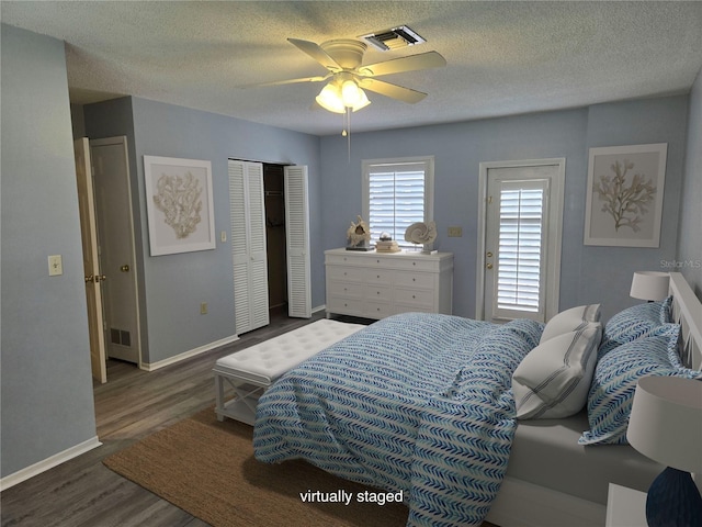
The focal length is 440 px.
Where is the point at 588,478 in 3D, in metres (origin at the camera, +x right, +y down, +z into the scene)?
(0.93, 0.84, 1.72)

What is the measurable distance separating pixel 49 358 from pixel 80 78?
6.69 feet

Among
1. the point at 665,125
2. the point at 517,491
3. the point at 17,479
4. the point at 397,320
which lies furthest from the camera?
the point at 665,125

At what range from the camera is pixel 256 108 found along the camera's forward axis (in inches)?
165

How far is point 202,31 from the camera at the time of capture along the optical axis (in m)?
2.33

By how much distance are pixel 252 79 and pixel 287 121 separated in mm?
1664

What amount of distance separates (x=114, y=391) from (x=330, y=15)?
3218 mm

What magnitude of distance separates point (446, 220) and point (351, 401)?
345 cm

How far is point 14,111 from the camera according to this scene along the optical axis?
2.29 m

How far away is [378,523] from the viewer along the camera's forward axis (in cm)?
208

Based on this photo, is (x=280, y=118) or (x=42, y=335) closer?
(x=42, y=335)

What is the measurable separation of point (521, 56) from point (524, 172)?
7.01ft

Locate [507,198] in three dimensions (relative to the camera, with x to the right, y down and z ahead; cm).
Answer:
(173, -72, 485)

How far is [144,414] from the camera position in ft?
10.4

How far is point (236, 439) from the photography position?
279 cm

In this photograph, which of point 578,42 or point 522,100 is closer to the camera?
point 578,42

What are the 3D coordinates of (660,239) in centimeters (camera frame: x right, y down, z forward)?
(280, -21, 395)

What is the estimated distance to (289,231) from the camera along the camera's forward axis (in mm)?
5633

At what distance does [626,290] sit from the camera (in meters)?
4.16

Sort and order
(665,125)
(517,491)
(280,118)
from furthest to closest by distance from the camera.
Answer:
(280,118), (665,125), (517,491)

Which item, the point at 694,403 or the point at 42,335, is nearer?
the point at 694,403

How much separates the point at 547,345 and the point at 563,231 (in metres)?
2.89

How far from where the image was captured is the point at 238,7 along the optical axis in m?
2.06
